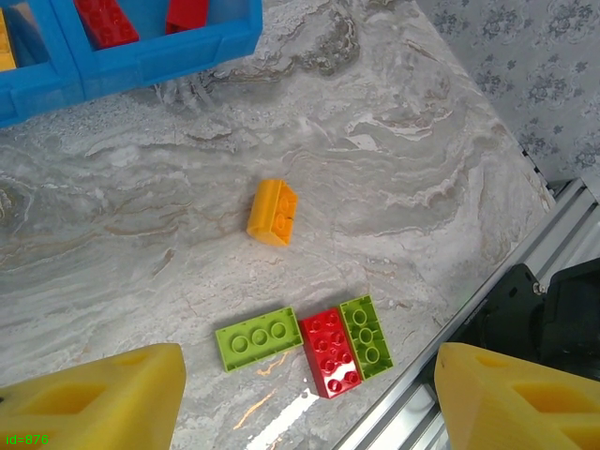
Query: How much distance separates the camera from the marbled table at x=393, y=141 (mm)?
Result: 412 mm
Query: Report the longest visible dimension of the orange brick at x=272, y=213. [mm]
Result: 54 mm
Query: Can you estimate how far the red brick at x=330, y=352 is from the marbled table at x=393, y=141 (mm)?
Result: 241 mm
